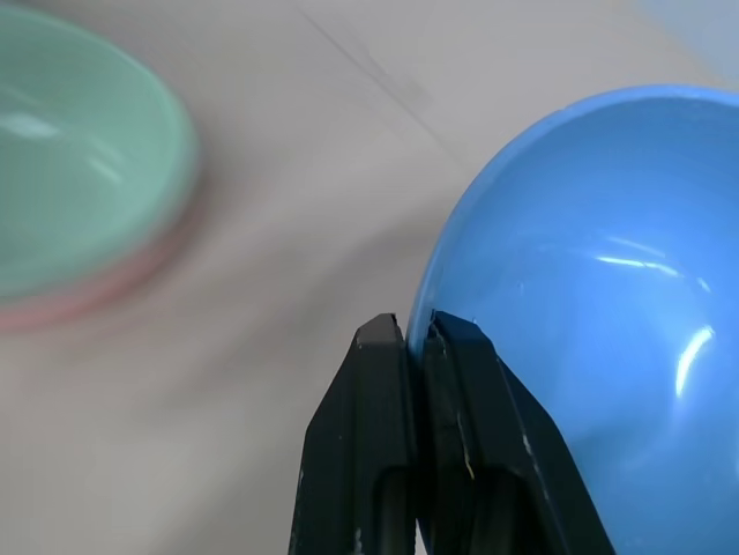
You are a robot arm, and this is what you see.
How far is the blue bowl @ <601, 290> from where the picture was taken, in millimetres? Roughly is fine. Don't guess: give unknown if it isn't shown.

~138 millimeters.

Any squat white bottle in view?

No.

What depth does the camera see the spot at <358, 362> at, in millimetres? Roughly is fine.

~73 millimeters.

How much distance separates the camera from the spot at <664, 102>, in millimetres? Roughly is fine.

~97 millimeters.

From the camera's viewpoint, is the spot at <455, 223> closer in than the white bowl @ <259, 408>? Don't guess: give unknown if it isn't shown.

unknown

